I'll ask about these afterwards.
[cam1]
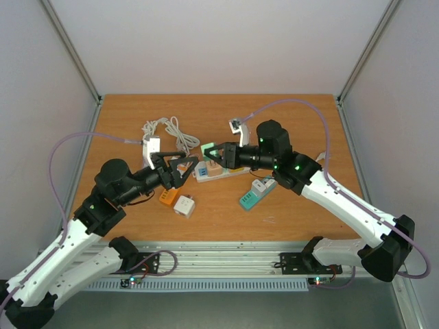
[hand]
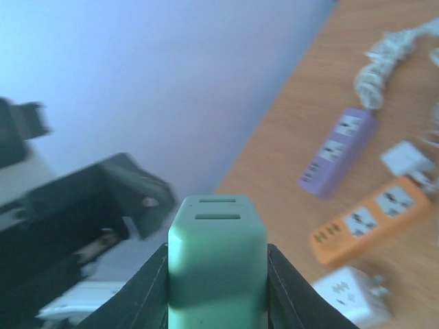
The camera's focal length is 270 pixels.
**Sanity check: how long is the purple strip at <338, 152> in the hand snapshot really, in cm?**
16.0 cm.

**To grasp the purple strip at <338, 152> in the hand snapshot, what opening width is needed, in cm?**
5.6 cm.

